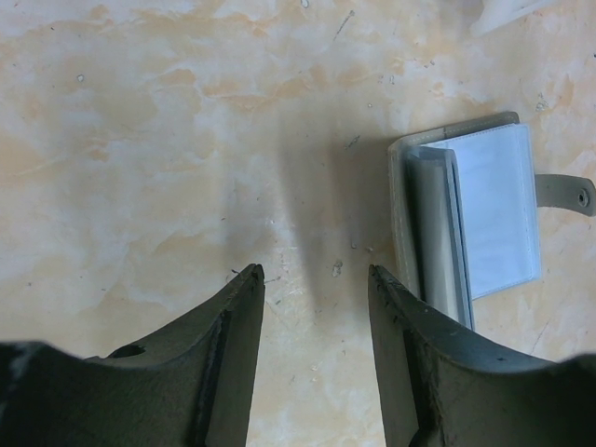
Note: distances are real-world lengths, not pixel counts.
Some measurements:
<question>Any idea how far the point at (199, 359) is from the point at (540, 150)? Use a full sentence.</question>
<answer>Between the point at (199, 359) and the point at (540, 150), the distance is 26.2 cm.</answer>
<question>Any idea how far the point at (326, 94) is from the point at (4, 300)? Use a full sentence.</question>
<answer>Between the point at (326, 94) and the point at (4, 300), the distance is 16.0 cm.</answer>
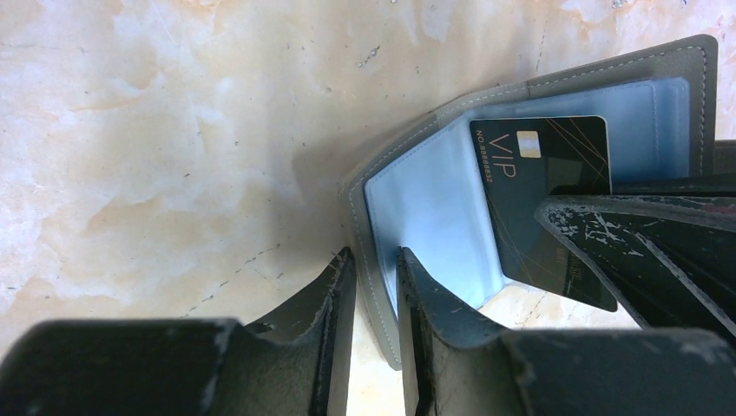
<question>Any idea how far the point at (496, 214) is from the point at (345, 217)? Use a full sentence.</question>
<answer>Between the point at (496, 214) and the point at (345, 217), the distance is 7.2 cm.</answer>
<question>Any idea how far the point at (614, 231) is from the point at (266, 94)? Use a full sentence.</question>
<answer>Between the point at (614, 231) and the point at (266, 94), the distance is 12.6 cm.</answer>
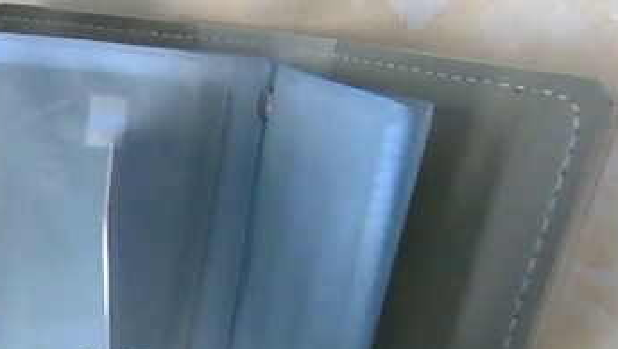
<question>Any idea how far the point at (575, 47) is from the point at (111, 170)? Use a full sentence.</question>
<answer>Between the point at (575, 47) and the point at (111, 170), the distance is 9.2 cm.</answer>
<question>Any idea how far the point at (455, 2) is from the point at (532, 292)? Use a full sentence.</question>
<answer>Between the point at (455, 2) and the point at (532, 292), the distance is 5.7 cm.</answer>
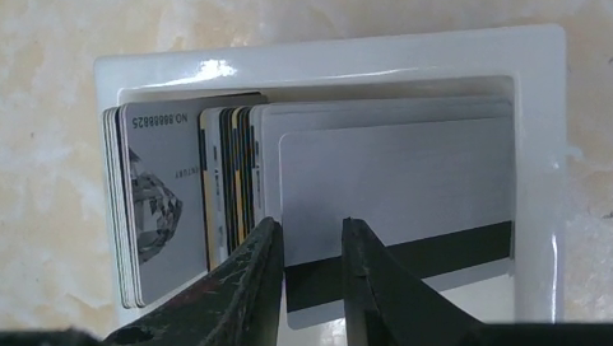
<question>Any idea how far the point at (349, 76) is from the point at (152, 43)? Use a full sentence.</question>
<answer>Between the point at (349, 76) and the point at (152, 43), the distance is 10.1 cm.</answer>
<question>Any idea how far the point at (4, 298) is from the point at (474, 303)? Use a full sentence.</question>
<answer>Between the point at (4, 298) and the point at (474, 303), the distance is 23.5 cm.</answer>
